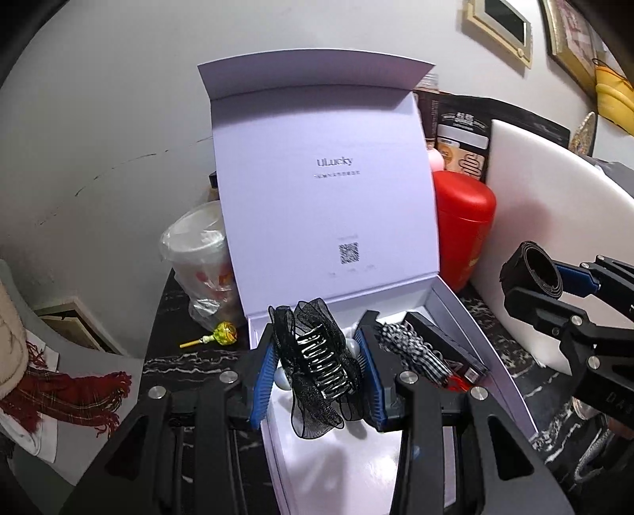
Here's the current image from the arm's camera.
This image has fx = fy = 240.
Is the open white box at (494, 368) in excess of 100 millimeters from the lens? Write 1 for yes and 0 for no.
1

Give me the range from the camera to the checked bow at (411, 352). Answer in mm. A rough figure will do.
about 217 millimeters

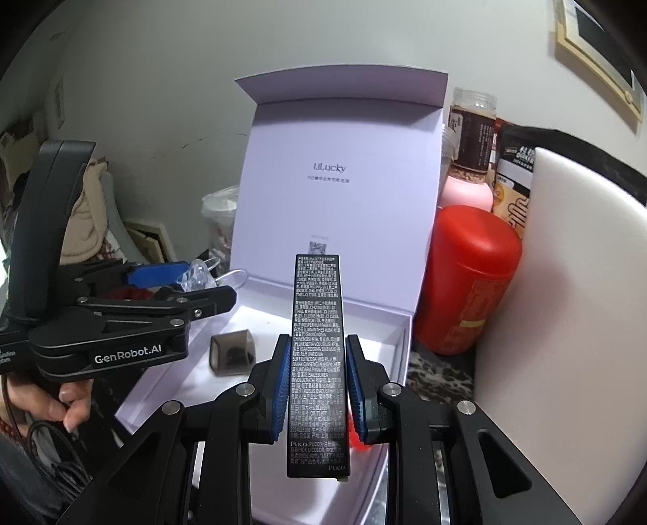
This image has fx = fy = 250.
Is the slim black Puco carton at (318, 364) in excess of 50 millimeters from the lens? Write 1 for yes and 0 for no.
1

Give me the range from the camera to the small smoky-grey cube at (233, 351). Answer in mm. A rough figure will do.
about 234 millimeters

